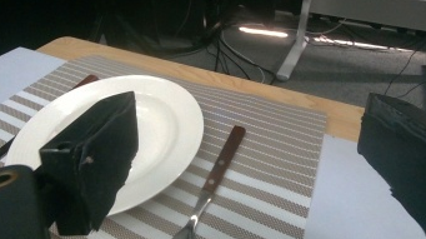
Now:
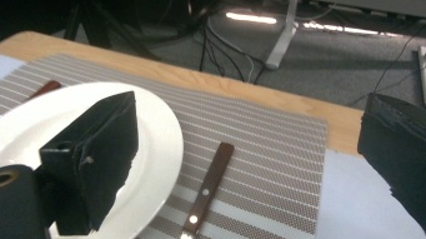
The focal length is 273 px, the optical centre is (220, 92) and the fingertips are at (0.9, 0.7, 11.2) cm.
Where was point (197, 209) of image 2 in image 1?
[214, 176]
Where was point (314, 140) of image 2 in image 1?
[314, 128]
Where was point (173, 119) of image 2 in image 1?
[195, 104]
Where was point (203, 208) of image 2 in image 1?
[218, 175]
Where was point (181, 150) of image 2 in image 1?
[202, 127]
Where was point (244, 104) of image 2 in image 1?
[254, 98]
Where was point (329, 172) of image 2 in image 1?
[326, 152]
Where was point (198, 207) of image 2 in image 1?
[214, 174]
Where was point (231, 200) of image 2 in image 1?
[242, 170]
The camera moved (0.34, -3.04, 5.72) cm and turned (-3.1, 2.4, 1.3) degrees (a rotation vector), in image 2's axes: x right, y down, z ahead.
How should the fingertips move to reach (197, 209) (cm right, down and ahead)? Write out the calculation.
Match in image 1: (214, 176)
Lens distortion: small
Without the rotation = (214, 176) rotated by (3.1, -2.4, -1.3) degrees = (204, 160)
Parallax in y = 160 − 209 = -49 px
Pixels from centre = 160 − 92 = 68 px
Depth = (focal length × move down − pixels from centre × move ahead) ÷ parallax = (273 × (-3.04) − 68 × 5.72) ÷ (-49) = (-829.92 − 388.96) ÷ (-49) = -1218.88 ÷ (-49) = 24.9 cm
Right of the camera ≈ -2.2 cm
Down from the camera ≈ 10.8 cm
From the fingertips = (right, down, depth) − fingertips = (-2.2, 10.8, 24.9) − (0.9, 0.7, 11.2) = (-3.1, 10.1, 13.7) cm
Between the fingers? no
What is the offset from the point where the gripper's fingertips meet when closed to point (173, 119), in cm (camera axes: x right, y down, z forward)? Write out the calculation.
Match in image 1: (195, 104)
Lens distortion: small
Without the rotation = (195, 104) rotated by (3.1, -2.4, -1.3) degrees = (184, 90)
Parallax in y = 90 − 119 = -29 px
Pixels from centre = 90 − 92 = -2 px
Depth = (focal length × move down − pixels from centre × move ahead) ÷ parallax = (273 × (-3.04) − (-2) × 5.72) ÷ (-29) = (-829.92 − (-11.44)) ÷ (-29) = -818.48 ÷ (-29) = 28.2 cm
Right of the camera = (x − centre x) × depth ÷ focal length = (173 − 220) × 28.2 ÷ 273 = -4.9 cm
Down from the camera = (y − centre y) × depth ÷ focal length = (119 − 92) × 28.2 ÷ 273 = 2.8 cm
From the fingertips = (right, down, depth) − fingertips = (-4.9, 2.8, 28.2) − (0.9, 0.7, 11.2) = (-5.8, 2.1, 17.0) cm
Between the fingers? no
